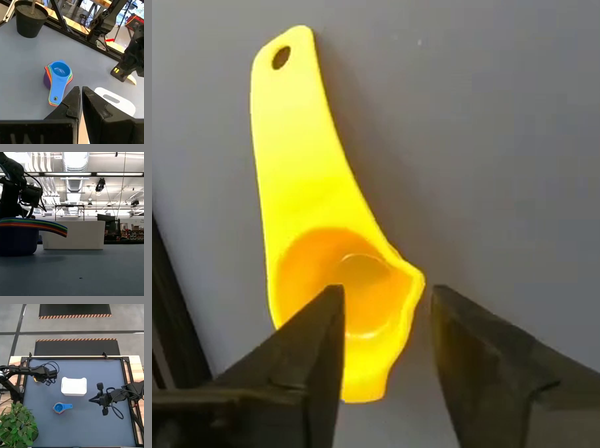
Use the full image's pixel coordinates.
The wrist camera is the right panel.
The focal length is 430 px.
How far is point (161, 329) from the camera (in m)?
0.21
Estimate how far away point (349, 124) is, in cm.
16.1
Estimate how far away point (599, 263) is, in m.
0.13
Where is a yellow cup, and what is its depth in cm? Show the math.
Pixel: (317, 238)
Endpoints: (250, 84), (387, 384)
Apparent span = sqrt((387 - 250)^2 + (384 - 84)^2) = 330 px
Physical span: about 12.1 cm
Depth = focal length * physical span / apparent span = 430 * 12.1 / 330 = 15.8 cm
